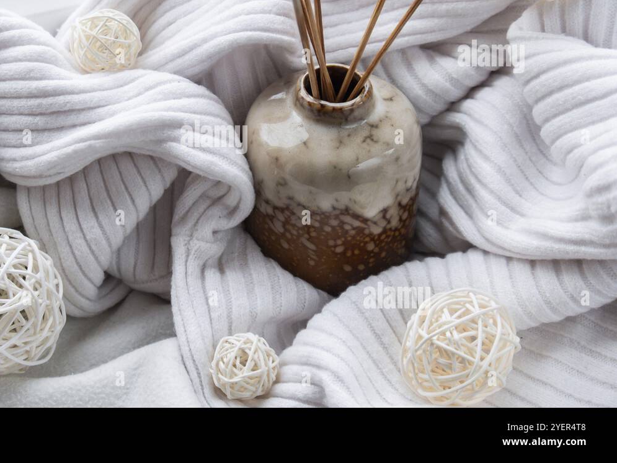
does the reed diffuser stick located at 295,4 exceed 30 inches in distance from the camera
No.
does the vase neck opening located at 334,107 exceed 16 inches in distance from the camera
Yes.
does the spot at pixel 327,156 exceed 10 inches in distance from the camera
Yes.
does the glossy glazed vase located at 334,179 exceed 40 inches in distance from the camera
No.
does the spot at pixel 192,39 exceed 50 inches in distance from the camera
No.
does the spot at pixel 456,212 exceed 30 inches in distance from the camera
No.
